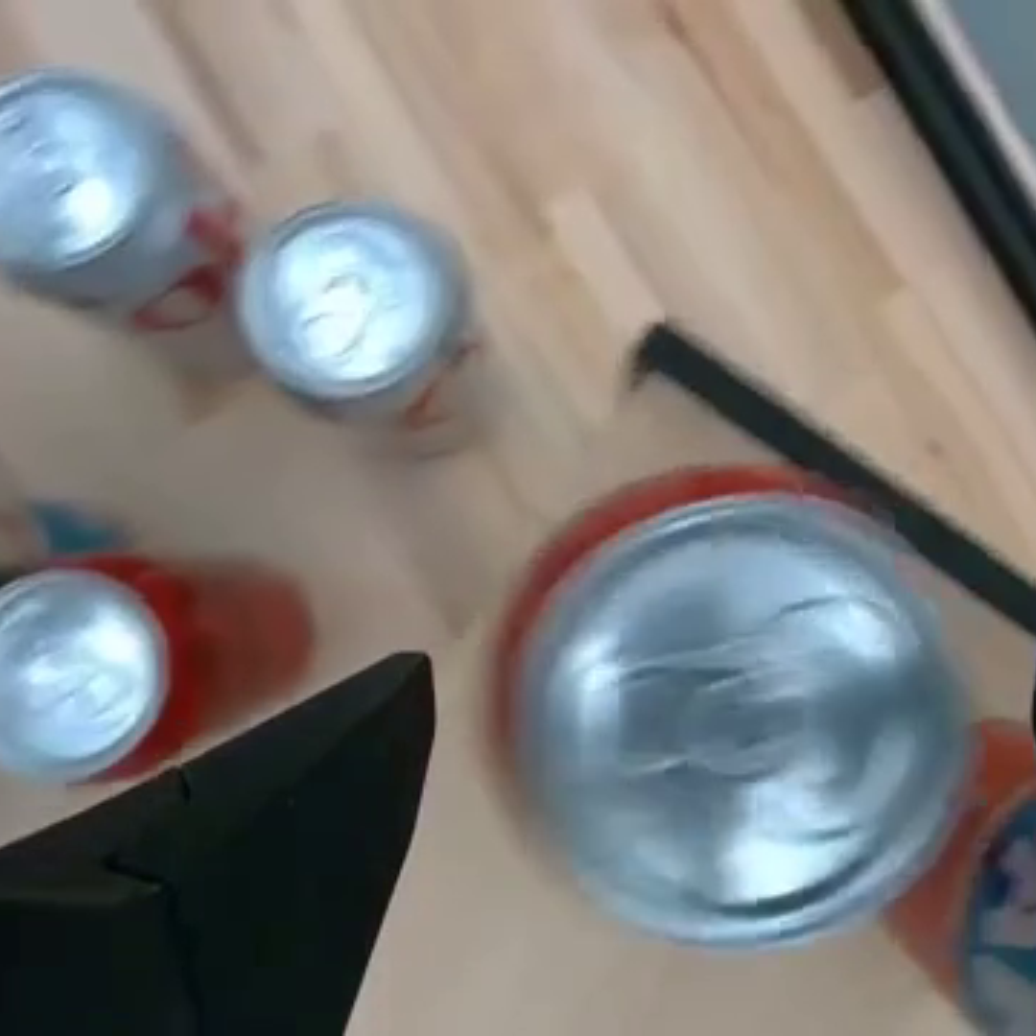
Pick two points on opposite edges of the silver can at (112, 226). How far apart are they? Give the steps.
Actual size ~ 5.9 cm
Endpoints: (71, 307), (168, 120)
Apparent size = sqrt((168 - 71)**2 + (307 - 120)**2) = 211 px
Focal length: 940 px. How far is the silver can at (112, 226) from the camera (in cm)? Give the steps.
Depth = focal length * actual size / apparent size = 940 * 5.9 / 211 = 26.3 cm
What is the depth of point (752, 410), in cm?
20.2
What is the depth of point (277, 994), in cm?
7.2
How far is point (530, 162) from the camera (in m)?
0.383
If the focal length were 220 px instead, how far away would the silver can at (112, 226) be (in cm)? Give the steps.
Depth = focal length * actual size / apparent size = 220 * 5.9 / 211 = 6.2 cm
